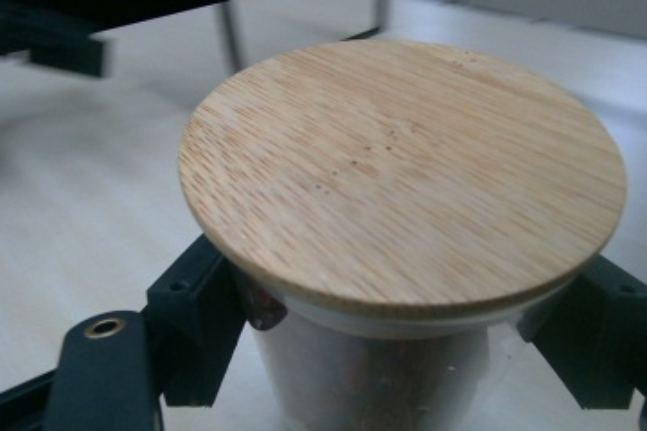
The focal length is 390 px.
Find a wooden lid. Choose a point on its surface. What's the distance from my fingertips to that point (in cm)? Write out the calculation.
Where the fingertips would meet: at (375, 238), depth ~ 11.2 cm
Wooden lid: at (405, 175), depth ~ 6.5 cm
Forward = object depth - fingertip depth = 6.5 - 11.2 = -4.7 cm
Right of the fingertips ~ 0.1 cm
Down from the fingertips ~ -1.3 cm
Total distance = sqrt(forward**2 + right**2 + down**2) = sqrt((-4.7)**2 + 0.1**2 + (-1.3)**2) = 4.9 cm
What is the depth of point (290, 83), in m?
0.086
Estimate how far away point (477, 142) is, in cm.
7.1
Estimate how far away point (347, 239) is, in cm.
5.6
